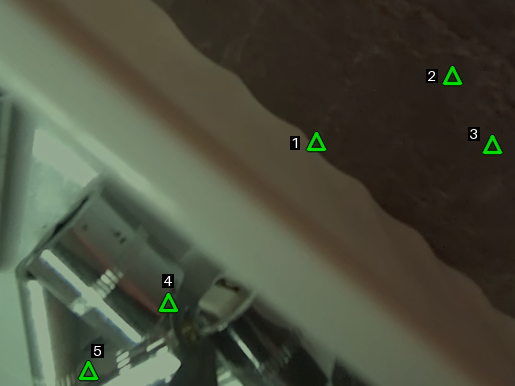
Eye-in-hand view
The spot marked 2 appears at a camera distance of 0.09 m.
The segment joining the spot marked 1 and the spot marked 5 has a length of 0.07 m.
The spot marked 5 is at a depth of 0.12 m.
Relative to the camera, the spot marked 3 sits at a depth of 0.10 m.
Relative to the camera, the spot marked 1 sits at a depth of 0.10 m.
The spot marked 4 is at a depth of 0.11 m.
